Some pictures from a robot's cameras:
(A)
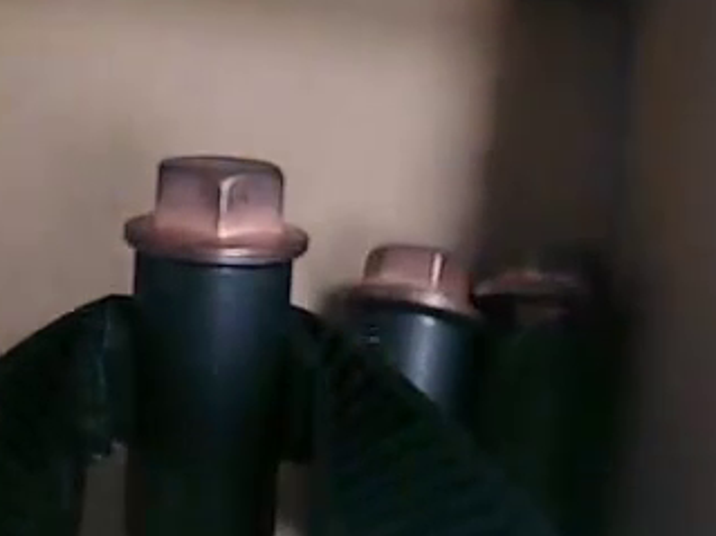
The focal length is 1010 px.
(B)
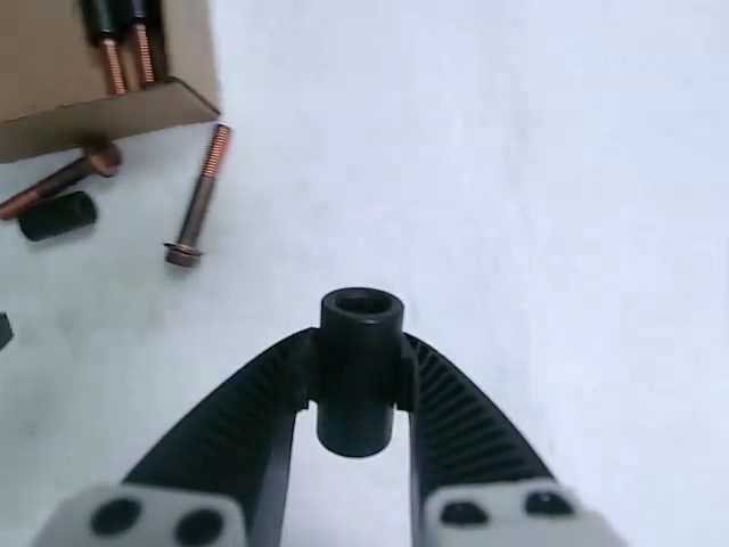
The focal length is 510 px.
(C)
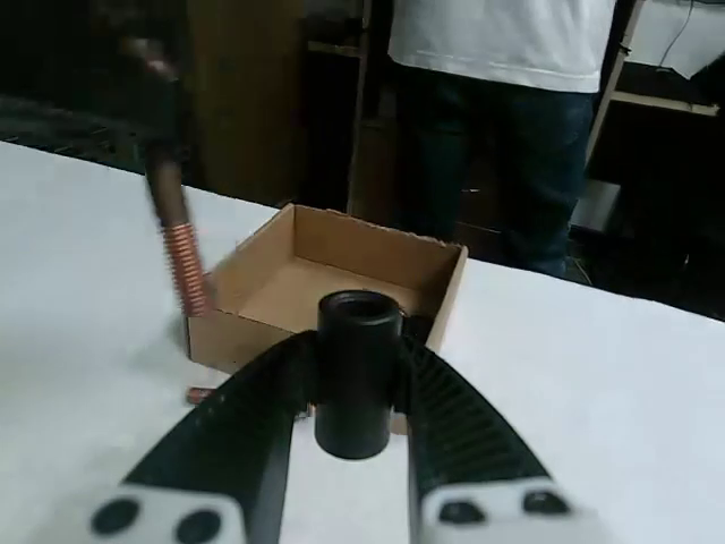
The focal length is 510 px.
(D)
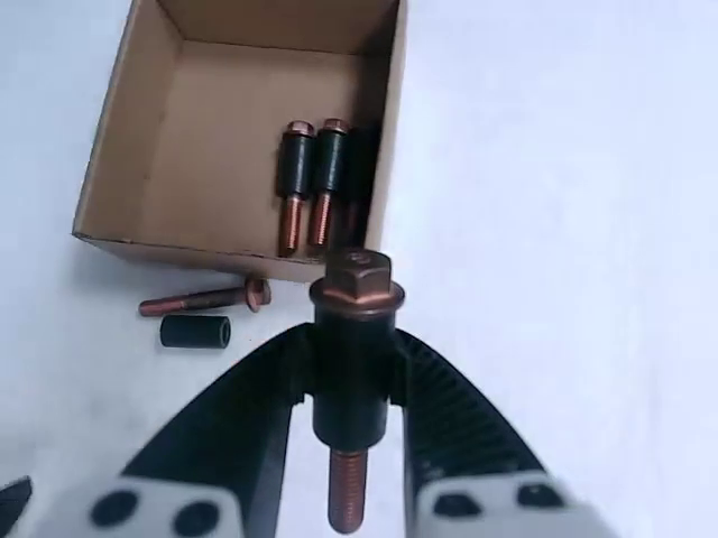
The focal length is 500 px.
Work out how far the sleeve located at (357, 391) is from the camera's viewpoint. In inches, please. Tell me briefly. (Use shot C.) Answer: Roughly 5.1 inches.
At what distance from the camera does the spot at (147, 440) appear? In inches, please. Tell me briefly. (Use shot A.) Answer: It's 5.2 inches away.
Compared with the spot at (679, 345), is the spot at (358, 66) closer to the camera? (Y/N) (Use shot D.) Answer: N
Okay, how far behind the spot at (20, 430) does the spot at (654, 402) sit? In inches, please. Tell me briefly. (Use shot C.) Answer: My estimate is 3.5 inches.
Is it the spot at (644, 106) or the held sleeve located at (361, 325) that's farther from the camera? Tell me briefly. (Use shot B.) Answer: The spot at (644, 106) is more distant.
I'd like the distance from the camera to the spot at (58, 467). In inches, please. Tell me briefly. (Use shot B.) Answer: About 11.0 inches.
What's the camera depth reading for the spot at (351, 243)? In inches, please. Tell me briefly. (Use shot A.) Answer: Its depth is about 7.2 inches.
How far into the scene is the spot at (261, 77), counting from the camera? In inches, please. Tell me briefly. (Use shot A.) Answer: The camera is 7.6 inches from the spot at (261, 77).
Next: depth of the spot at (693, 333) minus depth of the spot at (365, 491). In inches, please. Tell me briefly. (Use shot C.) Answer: Roughly 6.8 inches.
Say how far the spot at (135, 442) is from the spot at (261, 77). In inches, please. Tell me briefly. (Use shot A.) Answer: It's about 3.4 inches.
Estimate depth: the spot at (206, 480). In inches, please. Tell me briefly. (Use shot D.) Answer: Roughly 3.2 inches from the viewpoint.
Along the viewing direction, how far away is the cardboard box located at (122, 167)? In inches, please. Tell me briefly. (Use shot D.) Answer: I'd estimate 11.4 inches.
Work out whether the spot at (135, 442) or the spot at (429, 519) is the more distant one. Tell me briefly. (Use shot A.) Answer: The spot at (135, 442) sits farther back.
